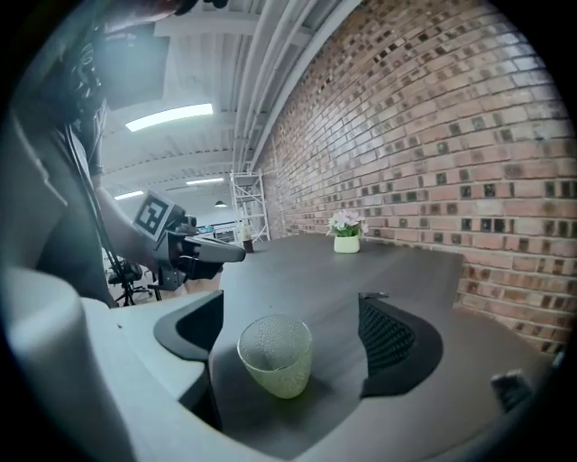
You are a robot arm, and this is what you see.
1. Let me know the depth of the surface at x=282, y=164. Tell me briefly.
About 1.727 metres.
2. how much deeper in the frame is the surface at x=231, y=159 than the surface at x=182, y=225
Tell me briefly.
Roughly 3.268 metres.
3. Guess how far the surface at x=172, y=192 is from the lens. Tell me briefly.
I'd estimate 3.930 metres.
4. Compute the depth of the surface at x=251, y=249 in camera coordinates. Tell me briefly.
It's about 0.896 metres away.
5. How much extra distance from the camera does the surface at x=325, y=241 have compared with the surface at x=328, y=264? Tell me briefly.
Depth difference is 0.388 metres.
